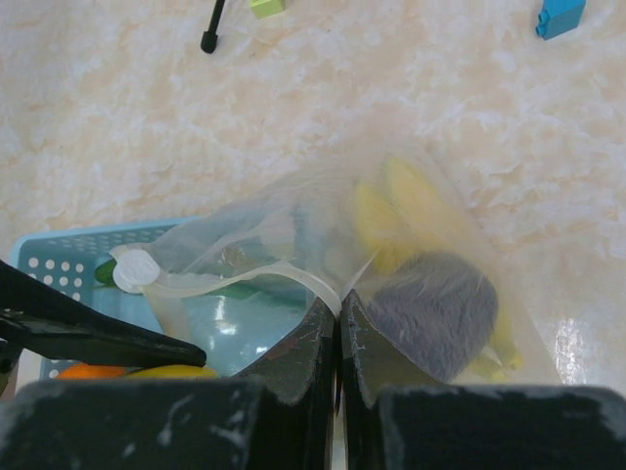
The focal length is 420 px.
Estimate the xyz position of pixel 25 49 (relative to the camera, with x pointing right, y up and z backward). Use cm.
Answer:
(-38.2, 24.8, -59.7)

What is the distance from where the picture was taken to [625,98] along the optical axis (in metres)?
0.324

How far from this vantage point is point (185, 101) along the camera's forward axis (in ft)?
1.585

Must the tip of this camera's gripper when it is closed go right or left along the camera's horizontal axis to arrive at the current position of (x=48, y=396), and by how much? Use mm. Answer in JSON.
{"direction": "left", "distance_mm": 30}

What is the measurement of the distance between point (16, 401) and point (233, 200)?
1.333ft

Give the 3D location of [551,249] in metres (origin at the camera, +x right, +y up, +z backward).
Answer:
(0.191, -0.011, -0.322)

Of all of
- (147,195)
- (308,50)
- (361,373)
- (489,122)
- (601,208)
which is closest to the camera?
(361,373)

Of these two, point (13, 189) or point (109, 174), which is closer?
point (109, 174)

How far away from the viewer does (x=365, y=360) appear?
0.274 ft

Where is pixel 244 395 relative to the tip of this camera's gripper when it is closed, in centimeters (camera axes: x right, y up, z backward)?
(-1.5, 0.9, 11.4)

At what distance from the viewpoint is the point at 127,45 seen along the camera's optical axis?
0.533 meters

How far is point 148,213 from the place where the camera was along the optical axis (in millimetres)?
470

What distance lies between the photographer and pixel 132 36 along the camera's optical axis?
533mm

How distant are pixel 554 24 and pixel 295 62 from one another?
24.4 cm

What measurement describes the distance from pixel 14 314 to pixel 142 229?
0.757ft

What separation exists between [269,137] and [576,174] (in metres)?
0.285

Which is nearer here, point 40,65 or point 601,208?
point 601,208

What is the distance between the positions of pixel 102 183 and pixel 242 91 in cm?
19.4

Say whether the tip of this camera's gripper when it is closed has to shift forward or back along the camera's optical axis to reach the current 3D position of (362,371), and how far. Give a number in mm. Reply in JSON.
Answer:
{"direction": "back", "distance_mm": 72}

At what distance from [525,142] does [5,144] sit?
617 mm

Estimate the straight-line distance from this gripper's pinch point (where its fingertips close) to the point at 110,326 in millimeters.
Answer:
85

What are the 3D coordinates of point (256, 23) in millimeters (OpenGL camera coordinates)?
(-61, 233, -472)

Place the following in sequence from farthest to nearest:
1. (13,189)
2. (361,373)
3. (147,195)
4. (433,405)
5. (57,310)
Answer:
(13,189)
(147,195)
(57,310)
(361,373)
(433,405)

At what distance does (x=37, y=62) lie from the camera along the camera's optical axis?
1.914 ft

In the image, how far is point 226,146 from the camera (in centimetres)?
45.2

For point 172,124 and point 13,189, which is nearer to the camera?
point 172,124

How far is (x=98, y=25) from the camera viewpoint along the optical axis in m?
0.559
